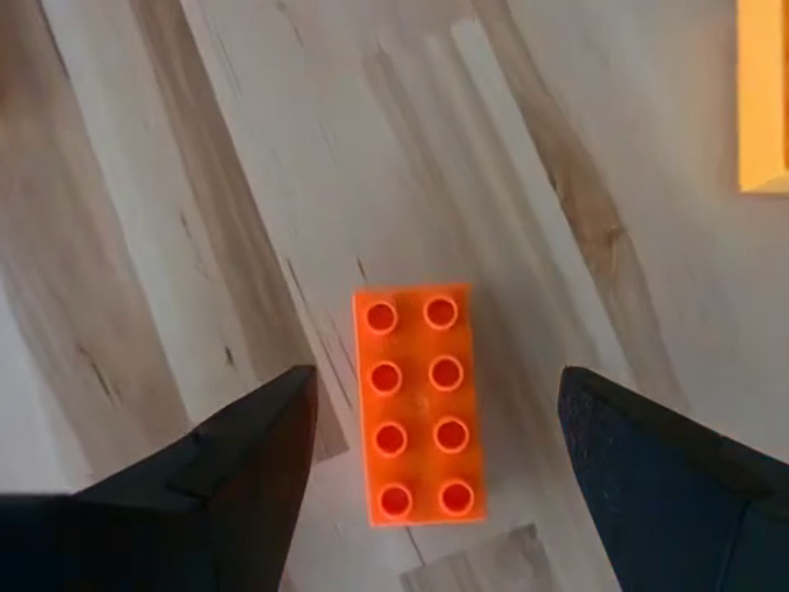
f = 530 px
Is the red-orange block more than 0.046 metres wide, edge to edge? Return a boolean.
false

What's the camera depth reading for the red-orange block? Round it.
About 0.13 metres from the camera.

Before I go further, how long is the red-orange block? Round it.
close to 0.06 metres

